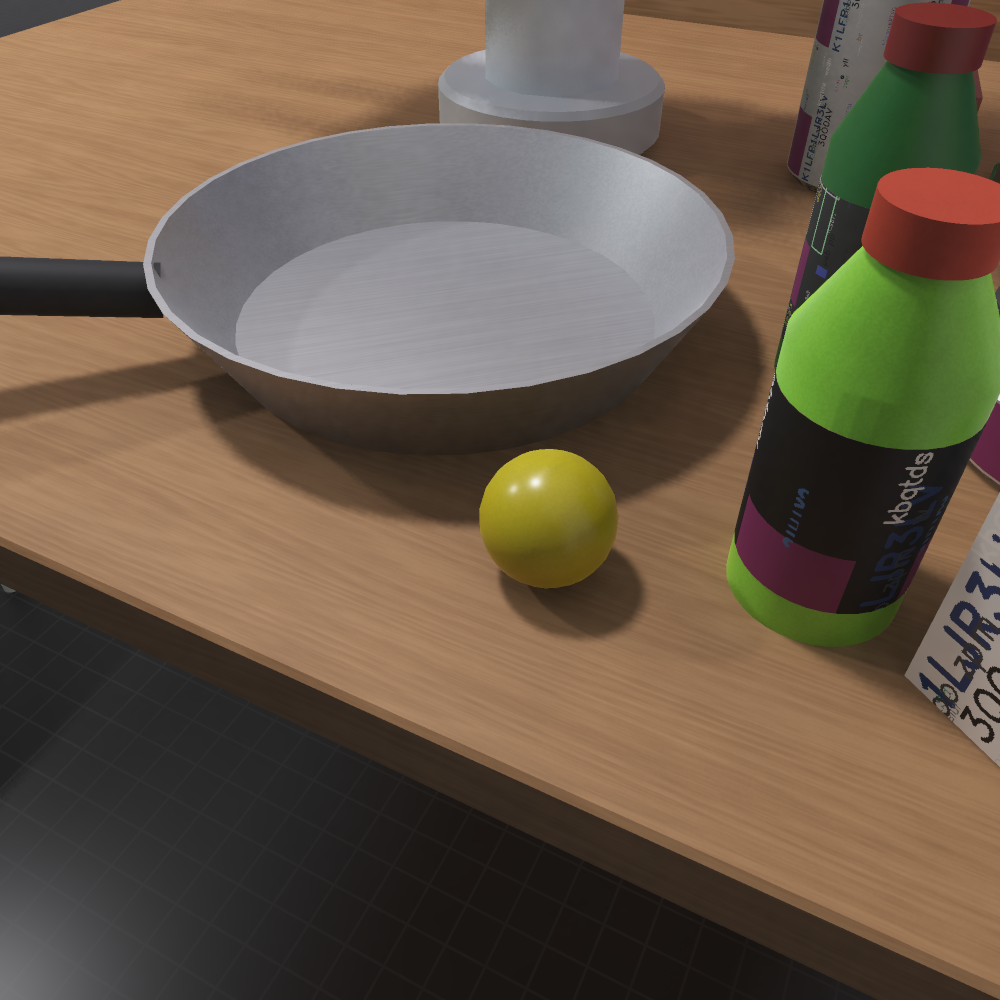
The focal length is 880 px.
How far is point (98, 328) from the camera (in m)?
0.39
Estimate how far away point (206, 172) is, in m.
0.52
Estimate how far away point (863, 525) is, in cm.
22.7
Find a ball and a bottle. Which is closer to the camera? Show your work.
Ball: pixel (548, 518), depth ≈ 24.9 cm
Bottle: pixel (873, 413), depth ≈ 20.6 cm
Compare the depths: 20.6 < 24.9
Closer to the camera: bottle
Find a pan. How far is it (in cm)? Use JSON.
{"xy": [420, 281], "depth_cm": 41.5}
